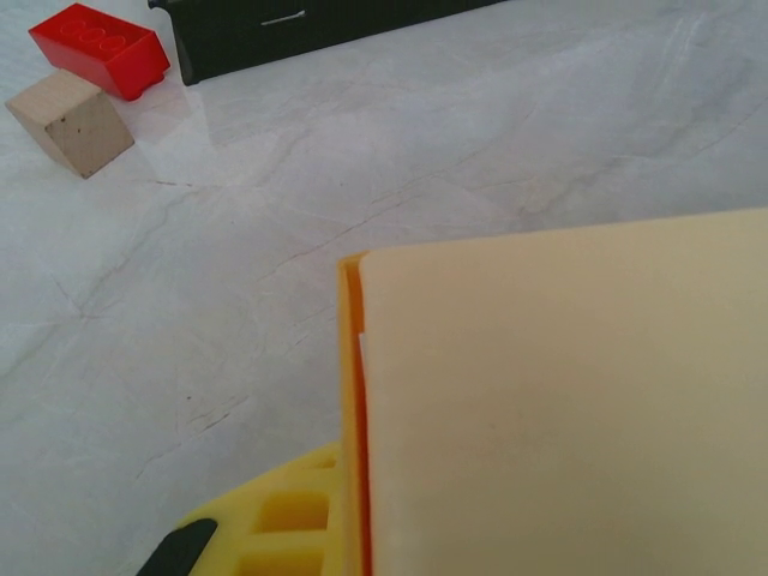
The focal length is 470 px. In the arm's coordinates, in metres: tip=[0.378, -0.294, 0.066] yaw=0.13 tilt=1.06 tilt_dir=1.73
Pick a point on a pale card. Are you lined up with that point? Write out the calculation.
Pale card: pixel (564, 408)
Where the gripper would land, going straight down: (381, 467)
Offset right in the picture ~ 0.024 m
Offset up in the picture ~ -0.003 m
Picture right, in the arm's axes = (cos(yaw), sin(yaw)) = (cos(0.13), sin(0.13)) = (0.992, 0.130)
Picture up, in the arm's axes = (-sin(yaw), cos(yaw)) = (-0.130, 0.992)
Move = offset right * picture right + offset up * picture up = 0.024 * (0.992, 0.130) + (-0.003) * (-0.130, 0.992) = (0.024, 0.000) m
Goal = tip + move = (0.378, -0.294) + (0.024, 0.000) = (0.402, -0.294) m
Distance to move = sqrt(0.024**2 + 0.000**2) = 0.024 m
Lined up (within 0.02 m)? 0.024 >= 0.02, so no
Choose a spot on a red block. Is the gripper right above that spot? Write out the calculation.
Red block: pixel (101, 48)
Where the gripper would land, going straight down: (381, 467)
Offset right in the picture ~ -0.138 m
Offset up in the picture ~ 0.206 m
Picture right, in the arm's axes = (cos(yaw), sin(yaw)) = (cos(0.13), sin(0.13)) = (0.992, 0.130)
Picture up, in the arm's axes = (-sin(yaw), cos(yaw)) = (-0.130, 0.992)
Move = offset right * picture right + offset up * picture up = -0.138 * (0.992, 0.130) + 0.206 * (-0.130, 0.992) = (-0.164, 0.186) m
Goal = tip + move = (0.378, -0.294) + (-0.164, 0.186) = (0.214, -0.108) m
Distance to move = sqrt((-0.164)**2 + 0.186**2) = 0.248 m
Lined up (within 0.02 m)? 0.248 >= 0.02, so no
